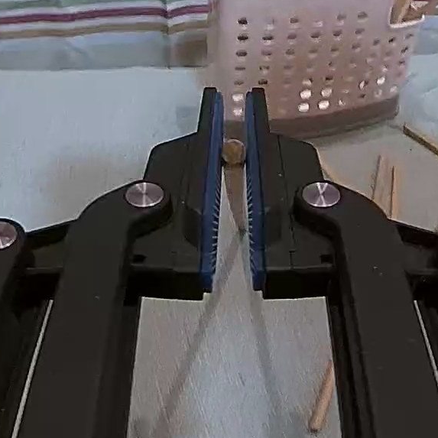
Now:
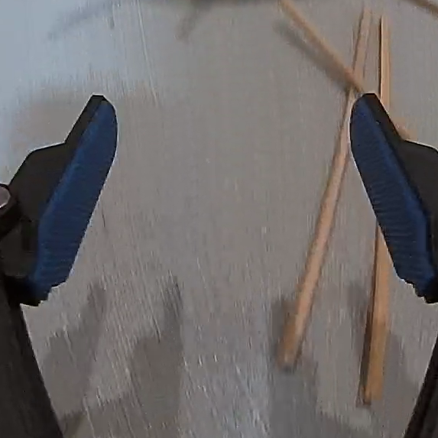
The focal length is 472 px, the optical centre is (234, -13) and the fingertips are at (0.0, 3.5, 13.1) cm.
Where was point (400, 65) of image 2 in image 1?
[406, 204]
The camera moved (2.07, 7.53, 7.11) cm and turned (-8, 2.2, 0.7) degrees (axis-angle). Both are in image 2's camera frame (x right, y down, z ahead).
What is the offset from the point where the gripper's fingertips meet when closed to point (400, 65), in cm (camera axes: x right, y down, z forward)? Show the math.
Match in image 1: (406, 204)
Lens distortion: too large to triangulate
Depth by eye ≈ 28.3 cm
Right of the camera ≈ 10.5 cm
Down from the camera ≈ 4.9 cm
From the fingertips = (right, down, depth) - fingertips = (10.5, 4.9, 28.3) - (0.0, 3.5, 13.1) = (10.5, 1.4, 15.2) cm
Between the fingers? no
